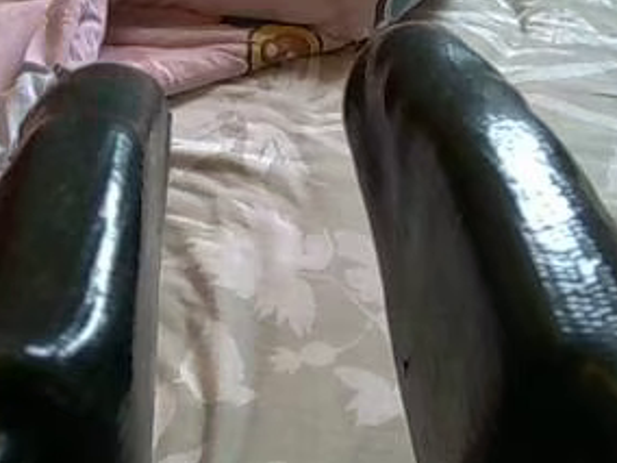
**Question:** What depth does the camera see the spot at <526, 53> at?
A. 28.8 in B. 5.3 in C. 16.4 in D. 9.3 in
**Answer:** A

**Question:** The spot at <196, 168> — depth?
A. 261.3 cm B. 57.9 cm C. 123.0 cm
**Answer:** B

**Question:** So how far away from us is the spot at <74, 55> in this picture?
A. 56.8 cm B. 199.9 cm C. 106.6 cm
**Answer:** A

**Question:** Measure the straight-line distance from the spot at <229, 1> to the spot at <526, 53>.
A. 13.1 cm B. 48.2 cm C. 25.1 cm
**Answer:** C

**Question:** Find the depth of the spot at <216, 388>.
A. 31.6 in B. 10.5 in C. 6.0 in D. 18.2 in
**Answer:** D

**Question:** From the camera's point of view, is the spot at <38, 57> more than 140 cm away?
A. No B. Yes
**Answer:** A

